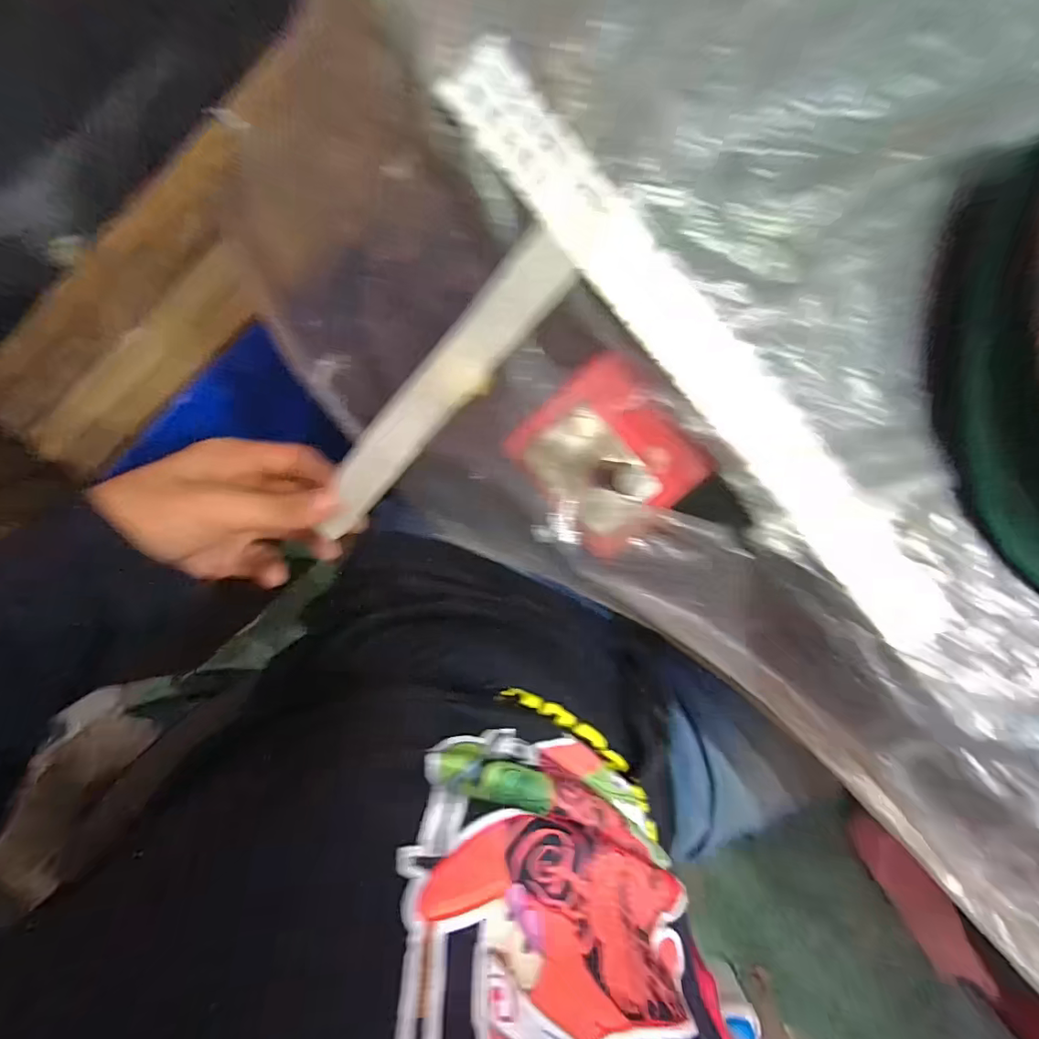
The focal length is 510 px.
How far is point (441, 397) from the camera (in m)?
0.252
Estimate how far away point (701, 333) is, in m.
0.225
